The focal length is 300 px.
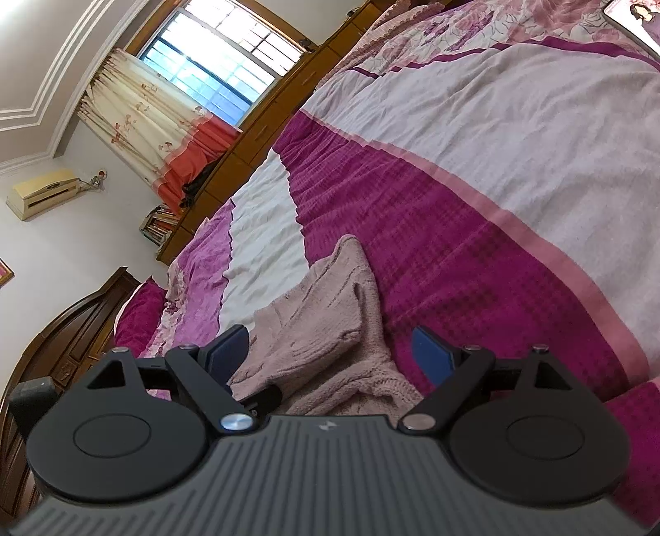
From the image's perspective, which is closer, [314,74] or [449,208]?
[449,208]

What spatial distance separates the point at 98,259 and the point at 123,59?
6.294 feet

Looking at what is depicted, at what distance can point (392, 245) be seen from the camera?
27.8 cm

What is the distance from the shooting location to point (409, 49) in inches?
26.67

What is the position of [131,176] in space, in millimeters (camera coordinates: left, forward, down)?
(1977, 2558, -799)

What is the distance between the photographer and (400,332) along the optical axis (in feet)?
0.683

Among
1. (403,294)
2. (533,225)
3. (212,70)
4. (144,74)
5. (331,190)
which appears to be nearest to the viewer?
(533,225)

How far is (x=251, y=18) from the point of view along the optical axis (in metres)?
2.280

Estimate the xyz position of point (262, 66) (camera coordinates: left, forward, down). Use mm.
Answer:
(644, 2517, -1833)

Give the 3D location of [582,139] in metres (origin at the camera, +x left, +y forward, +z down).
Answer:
(-0.176, 0.149, -0.082)

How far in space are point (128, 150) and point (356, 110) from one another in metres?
2.629

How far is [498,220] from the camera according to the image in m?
0.184

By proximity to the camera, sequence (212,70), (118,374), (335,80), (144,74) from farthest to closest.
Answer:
1. (212,70)
2. (144,74)
3. (335,80)
4. (118,374)

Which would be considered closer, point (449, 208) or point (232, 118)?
point (449, 208)

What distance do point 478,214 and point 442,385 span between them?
0.555 ft

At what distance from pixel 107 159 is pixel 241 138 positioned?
5.119ft

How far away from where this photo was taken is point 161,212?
2618 mm

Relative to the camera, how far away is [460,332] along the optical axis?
16.8cm

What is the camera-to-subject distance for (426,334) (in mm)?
120

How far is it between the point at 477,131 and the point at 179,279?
1.406m

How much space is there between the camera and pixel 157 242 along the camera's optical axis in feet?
8.788

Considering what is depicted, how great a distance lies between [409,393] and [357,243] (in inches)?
6.97

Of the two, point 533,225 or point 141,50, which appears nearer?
point 533,225
